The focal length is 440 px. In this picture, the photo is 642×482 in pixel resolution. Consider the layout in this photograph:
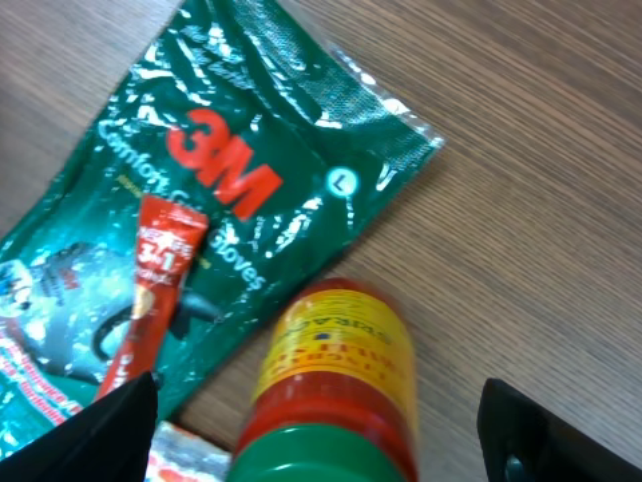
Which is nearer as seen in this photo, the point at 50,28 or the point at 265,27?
the point at 265,27

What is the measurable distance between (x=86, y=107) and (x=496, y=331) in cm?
24.5

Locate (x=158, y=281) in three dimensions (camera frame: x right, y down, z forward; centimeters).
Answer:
(-7.7, 1.9, 20.6)

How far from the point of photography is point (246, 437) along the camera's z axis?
94mm

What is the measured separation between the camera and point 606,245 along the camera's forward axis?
0.210 meters

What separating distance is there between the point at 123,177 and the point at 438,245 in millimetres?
161

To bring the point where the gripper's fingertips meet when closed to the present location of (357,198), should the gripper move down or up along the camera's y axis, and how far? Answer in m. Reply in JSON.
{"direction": "up", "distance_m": 0.055}

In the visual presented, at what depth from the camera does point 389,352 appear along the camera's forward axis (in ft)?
0.448

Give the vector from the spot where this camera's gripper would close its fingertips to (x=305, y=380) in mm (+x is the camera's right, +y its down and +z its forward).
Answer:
(-3, 0, 13)

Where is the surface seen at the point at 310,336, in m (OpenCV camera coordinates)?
(-0.003, 0.030, 0.136)

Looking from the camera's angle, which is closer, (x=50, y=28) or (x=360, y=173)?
(x=360, y=173)

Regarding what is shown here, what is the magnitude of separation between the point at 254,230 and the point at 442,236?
93 millimetres

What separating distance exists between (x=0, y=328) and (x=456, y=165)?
254 millimetres

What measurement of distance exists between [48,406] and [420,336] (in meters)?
0.203

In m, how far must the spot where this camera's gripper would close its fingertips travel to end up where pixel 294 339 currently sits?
0.045

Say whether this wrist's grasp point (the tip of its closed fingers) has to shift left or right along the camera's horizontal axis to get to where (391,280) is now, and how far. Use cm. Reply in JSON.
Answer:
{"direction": "right", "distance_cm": 3.7}

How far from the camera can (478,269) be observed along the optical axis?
217mm

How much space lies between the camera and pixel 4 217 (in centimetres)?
24.0

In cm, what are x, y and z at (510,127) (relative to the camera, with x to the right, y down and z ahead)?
(9.2, -5.5, 21.1)

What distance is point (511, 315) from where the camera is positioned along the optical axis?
0.713 feet

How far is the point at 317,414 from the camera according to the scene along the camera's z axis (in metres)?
0.093

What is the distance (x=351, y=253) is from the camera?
0.732 ft

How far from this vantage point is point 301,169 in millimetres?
208

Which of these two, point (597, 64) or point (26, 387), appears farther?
point (26, 387)

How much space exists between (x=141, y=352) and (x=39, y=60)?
0.166 meters
